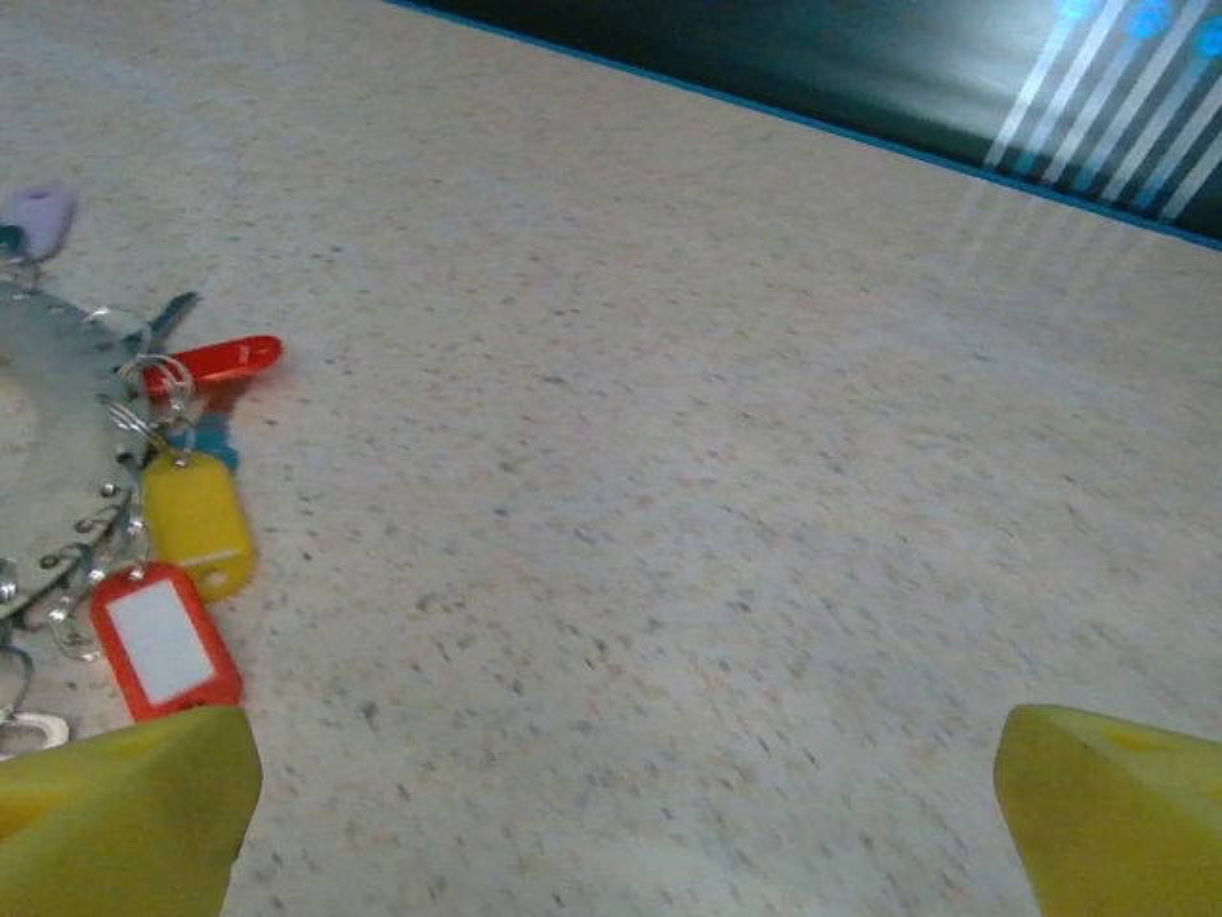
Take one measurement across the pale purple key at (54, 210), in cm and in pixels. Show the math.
Real span ≈ 2.4 cm
Endpoints: (23, 232), (74, 197)
Span in pixels = √((74 - 23)² + (232 - 197)²) = 62 px
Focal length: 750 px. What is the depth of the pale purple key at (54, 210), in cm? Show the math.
Distance from the camera = focal length · real span / span in pixels = 750 · 2.4 / 62 = 29.0 cm
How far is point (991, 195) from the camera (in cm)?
42.2
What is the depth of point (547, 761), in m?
0.174
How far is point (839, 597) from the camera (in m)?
0.218
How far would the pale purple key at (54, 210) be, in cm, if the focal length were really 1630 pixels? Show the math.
Distance from the camera = focal length · real span / span in pixels = 1630 · 2.4 / 62 = 63.1 cm
